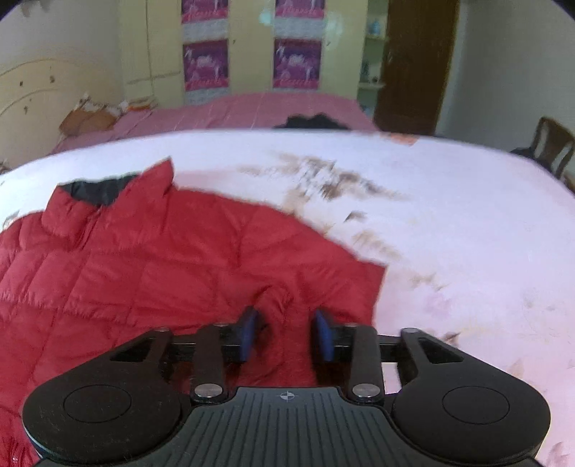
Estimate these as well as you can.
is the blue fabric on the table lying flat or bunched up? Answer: The fabric on the table is red, not blue, and it's bunched up.
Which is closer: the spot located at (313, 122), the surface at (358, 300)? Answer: surface at (358, 300)
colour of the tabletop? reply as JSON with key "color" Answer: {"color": "white"}
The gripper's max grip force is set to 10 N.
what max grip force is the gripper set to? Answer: The gripper's max grip force is set to 10 N.
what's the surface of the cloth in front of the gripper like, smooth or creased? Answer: It's creased, with lots of wrinkles and folds.
